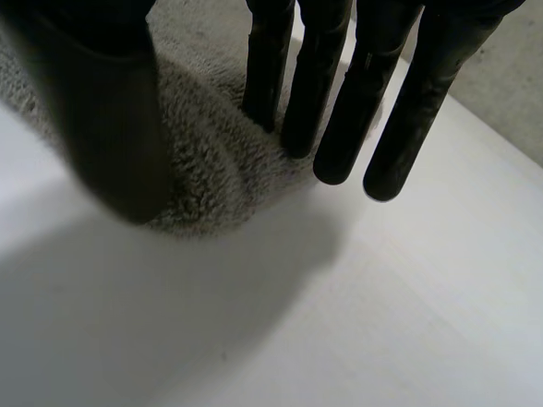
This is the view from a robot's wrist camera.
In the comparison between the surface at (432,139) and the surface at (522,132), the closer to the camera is the surface at (432,139).
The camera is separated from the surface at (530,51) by 21.4 inches.
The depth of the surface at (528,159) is 22.9 inches.
